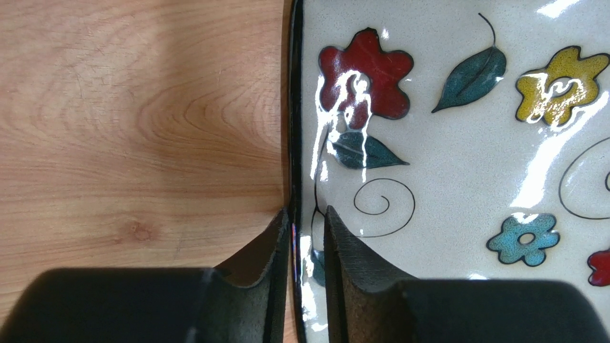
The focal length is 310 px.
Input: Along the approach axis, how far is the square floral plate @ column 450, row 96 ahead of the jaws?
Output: ~3.3cm.
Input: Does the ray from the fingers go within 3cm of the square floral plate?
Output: No.
